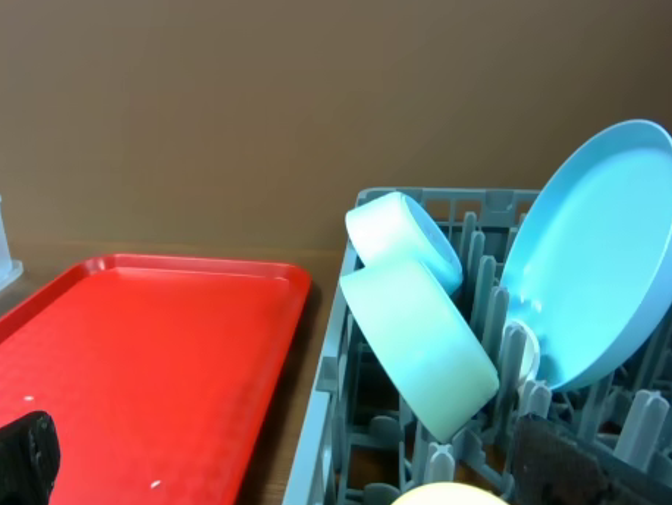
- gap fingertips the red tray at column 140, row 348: 38 cm
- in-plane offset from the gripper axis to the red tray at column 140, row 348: left by 14 cm / down by 19 cm
